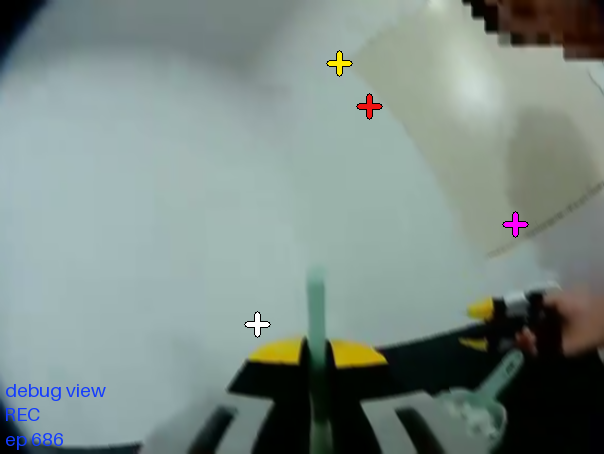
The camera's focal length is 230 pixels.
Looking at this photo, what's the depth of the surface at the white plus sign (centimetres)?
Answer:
About 62.3 centimetres.
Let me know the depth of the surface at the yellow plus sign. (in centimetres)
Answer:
About 72.1 centimetres.
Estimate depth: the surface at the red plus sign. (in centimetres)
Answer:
About 64.7 centimetres.
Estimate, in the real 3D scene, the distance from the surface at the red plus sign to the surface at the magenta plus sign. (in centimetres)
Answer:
About 54.9 centimetres.
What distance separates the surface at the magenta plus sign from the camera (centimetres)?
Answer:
About 35.2 centimetres.
